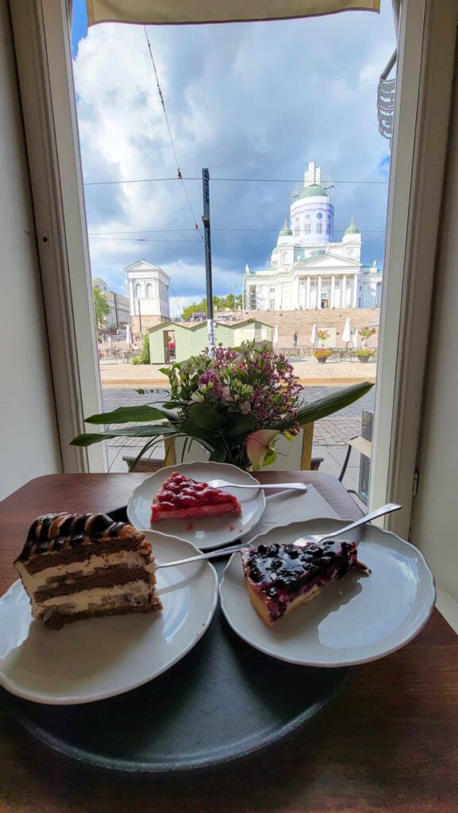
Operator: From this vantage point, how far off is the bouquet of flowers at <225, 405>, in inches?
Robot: The estimated depth of the bouquet of flowers at <225, 405> from the camera is 24 in.
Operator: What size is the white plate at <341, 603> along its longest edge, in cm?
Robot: Physically, the white plate at <341, 603> is about 18 cm in length.
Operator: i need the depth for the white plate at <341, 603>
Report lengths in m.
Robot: Measured from the camera, the white plate at <341, 603> is 0.38 m away.
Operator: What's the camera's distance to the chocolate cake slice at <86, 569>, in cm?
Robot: The z-distance from the camera to the chocolate cake slice at <86, 569> is 36 cm.
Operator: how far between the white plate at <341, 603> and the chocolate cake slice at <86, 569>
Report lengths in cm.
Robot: The segment joining the white plate at <341, 603> and the chocolate cake slice at <86, 569> has a length of 23 cm.
